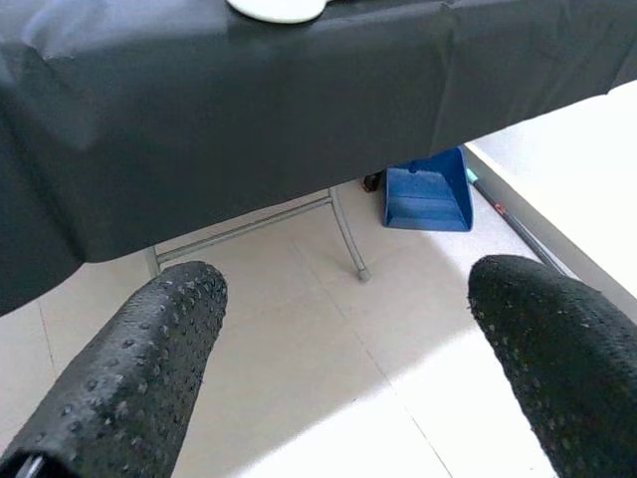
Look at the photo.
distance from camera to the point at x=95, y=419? 0.055 metres.
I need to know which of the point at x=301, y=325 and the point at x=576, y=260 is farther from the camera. The point at x=576, y=260.
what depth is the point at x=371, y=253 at 1.017 metres.
